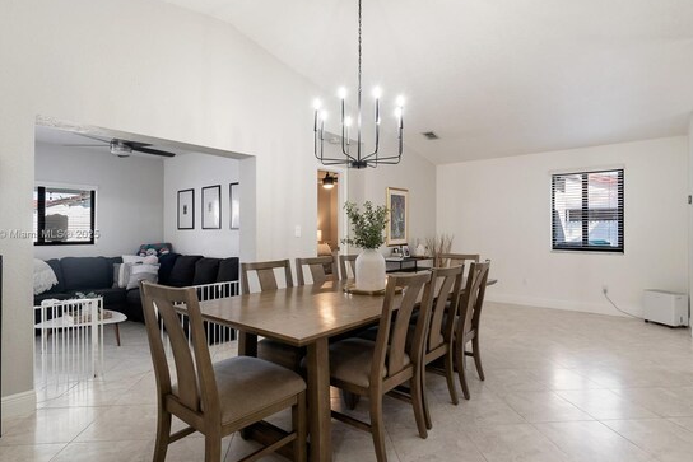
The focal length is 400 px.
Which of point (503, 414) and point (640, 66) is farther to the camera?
point (640, 66)

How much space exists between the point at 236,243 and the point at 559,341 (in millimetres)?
4304

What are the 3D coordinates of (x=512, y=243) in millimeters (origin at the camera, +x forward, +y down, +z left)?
(6382, 203, -2633)

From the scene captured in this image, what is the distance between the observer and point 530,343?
167 inches

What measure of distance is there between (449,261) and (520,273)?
1.10m

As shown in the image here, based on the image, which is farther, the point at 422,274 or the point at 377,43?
the point at 377,43

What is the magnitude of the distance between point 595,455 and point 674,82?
143 inches

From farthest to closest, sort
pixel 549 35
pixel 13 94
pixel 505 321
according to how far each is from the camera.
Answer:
pixel 505 321 > pixel 549 35 > pixel 13 94

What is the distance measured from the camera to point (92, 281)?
18.1 ft

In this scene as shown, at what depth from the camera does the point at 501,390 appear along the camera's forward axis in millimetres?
3012

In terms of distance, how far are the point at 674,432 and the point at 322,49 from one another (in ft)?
13.7

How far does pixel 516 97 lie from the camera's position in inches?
177

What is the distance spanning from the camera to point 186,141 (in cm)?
357

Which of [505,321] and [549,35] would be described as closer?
[549,35]

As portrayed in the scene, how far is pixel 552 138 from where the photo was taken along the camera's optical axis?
17.9ft

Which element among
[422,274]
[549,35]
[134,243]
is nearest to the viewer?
[422,274]

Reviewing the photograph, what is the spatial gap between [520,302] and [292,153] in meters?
4.28

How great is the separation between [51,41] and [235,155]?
5.59 feet

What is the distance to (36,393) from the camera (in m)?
2.78

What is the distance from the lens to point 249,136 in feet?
13.5

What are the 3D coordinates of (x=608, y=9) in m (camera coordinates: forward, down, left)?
(3.06, -1.67, -1.98)

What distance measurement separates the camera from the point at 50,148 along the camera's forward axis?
18.8ft

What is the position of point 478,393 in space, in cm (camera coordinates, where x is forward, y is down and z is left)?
(295, 120, -97)
